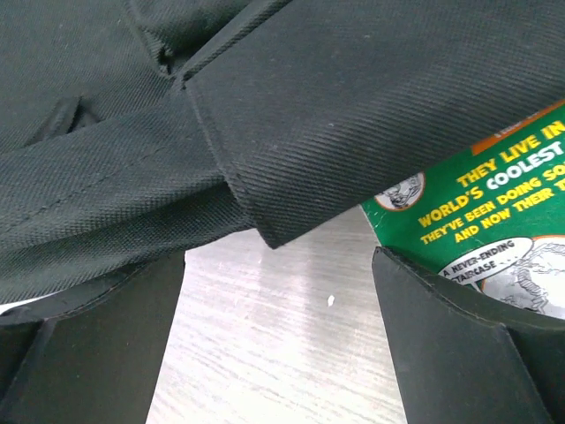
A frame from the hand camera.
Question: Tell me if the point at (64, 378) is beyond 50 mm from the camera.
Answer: yes

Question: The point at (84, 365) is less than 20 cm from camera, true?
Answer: yes

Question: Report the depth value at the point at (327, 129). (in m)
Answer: 0.077 m

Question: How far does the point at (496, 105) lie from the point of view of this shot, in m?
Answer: 0.078 m

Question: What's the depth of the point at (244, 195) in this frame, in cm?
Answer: 7.7 cm

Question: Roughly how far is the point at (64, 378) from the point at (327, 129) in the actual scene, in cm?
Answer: 7.6 cm

